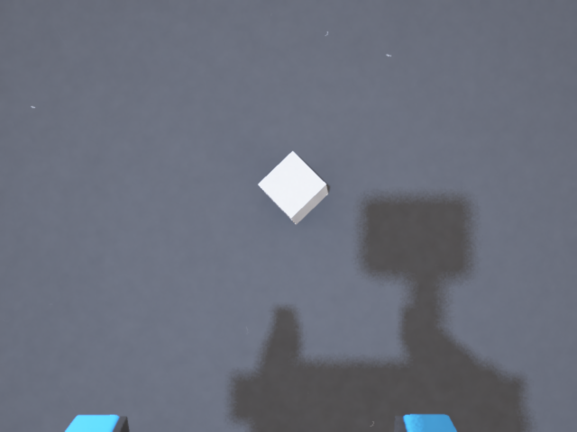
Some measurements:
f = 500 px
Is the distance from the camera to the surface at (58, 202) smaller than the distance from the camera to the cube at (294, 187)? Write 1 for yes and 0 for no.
0
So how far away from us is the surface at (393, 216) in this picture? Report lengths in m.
0.370 m
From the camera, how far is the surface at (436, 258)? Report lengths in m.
0.362 m
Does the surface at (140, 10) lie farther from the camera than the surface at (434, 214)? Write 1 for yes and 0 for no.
1
